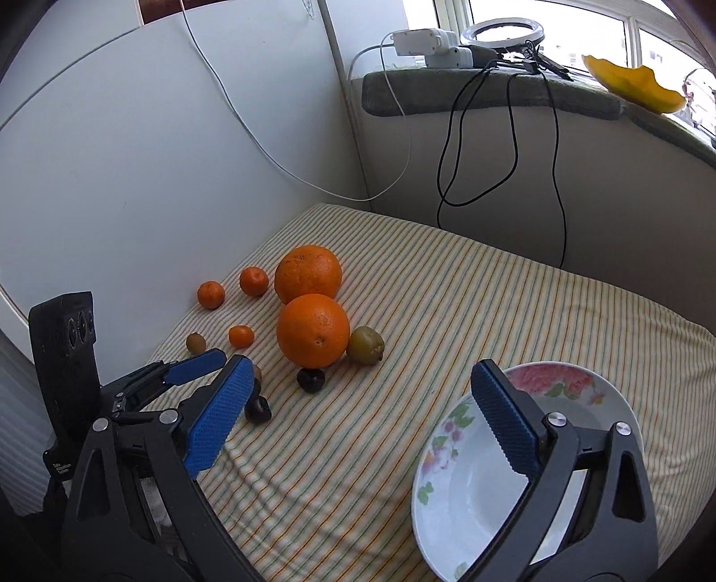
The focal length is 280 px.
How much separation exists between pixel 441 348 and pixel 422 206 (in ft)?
1.07

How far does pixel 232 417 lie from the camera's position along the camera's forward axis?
0.09 m

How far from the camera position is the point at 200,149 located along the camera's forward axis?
0.28m

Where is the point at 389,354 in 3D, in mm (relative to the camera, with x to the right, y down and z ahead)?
(26, 65, 241)

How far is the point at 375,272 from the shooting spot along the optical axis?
0.32 meters

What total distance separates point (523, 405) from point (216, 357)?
0.23 m

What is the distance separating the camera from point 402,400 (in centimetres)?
20.8

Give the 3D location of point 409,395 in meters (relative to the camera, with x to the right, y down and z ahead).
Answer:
(0.040, 0.092, 0.209)

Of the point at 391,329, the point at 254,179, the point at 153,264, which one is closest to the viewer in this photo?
the point at 391,329

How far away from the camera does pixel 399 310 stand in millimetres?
272

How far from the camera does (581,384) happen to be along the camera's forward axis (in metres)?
0.15

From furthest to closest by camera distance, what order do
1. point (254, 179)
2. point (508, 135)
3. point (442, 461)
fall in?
point (254, 179), point (508, 135), point (442, 461)

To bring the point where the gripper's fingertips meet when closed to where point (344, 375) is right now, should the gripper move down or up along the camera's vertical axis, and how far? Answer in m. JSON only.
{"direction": "down", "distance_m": 0.046}

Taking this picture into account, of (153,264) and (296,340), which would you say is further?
(153,264)

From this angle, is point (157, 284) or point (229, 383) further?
point (157, 284)

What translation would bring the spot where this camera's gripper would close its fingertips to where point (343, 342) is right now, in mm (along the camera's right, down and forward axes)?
(-14, 11, 89)

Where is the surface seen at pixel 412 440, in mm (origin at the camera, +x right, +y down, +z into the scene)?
(40, 119, 182)

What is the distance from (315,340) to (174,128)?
12.11 inches

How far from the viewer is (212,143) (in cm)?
29.4

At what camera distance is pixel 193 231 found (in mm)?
320

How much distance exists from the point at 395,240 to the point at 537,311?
0.19 metres

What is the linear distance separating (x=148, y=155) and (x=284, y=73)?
0.24 meters

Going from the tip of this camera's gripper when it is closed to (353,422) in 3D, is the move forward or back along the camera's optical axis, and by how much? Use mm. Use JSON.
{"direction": "forward", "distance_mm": 71}

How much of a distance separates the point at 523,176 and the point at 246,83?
423mm

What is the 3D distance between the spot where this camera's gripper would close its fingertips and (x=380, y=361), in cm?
11.2

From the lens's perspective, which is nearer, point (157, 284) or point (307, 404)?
point (307, 404)

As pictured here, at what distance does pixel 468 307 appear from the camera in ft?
0.84
